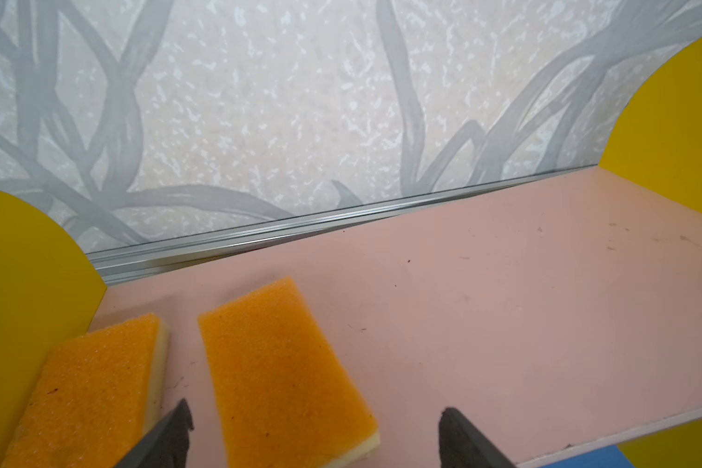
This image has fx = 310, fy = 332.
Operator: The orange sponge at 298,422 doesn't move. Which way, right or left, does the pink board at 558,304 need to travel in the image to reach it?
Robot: Left.
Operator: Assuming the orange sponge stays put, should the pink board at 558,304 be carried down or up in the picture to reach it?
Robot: Down.
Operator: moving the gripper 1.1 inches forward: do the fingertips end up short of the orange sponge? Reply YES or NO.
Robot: YES.
